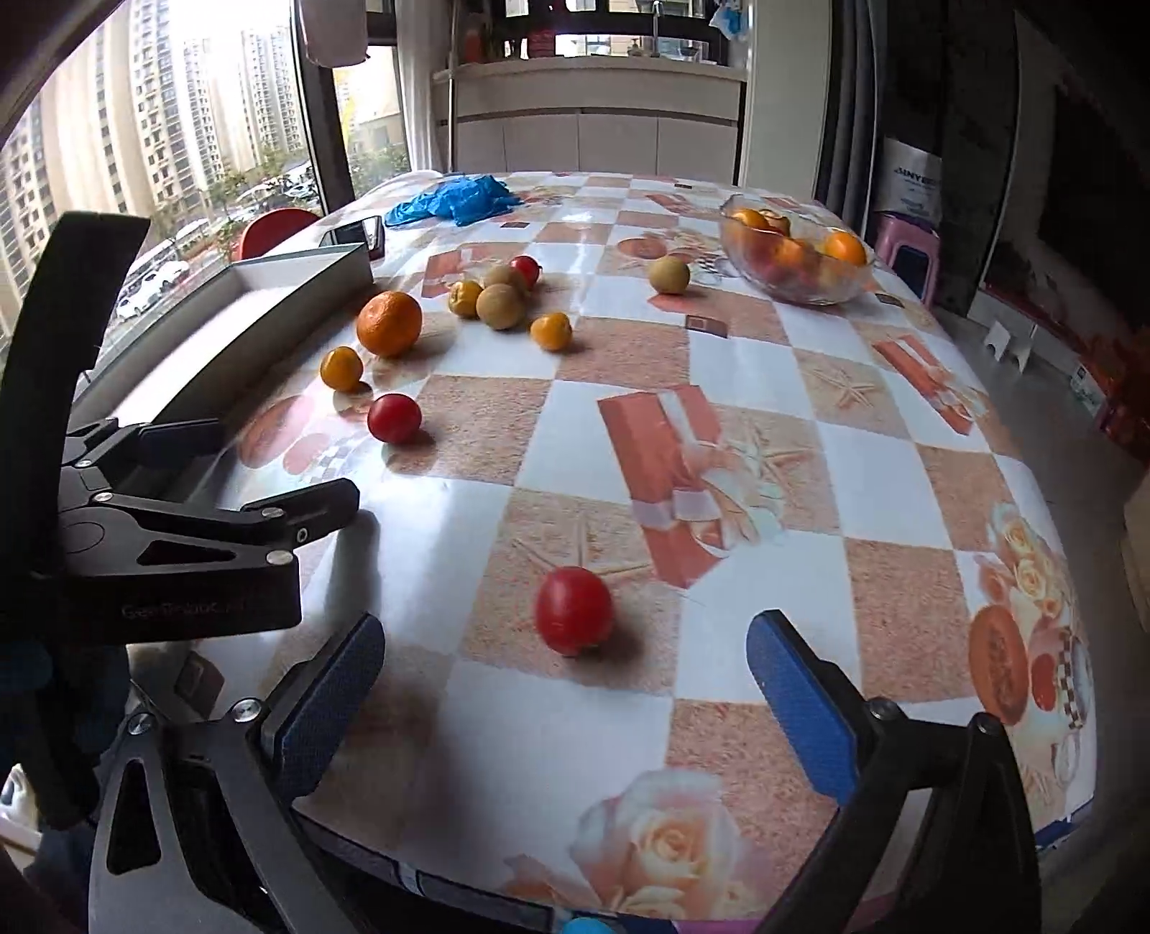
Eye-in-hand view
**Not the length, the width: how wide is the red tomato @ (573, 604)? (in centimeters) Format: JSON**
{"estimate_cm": 2.0}

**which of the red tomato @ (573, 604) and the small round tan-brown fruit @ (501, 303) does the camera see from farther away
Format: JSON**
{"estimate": "small round tan-brown fruit"}

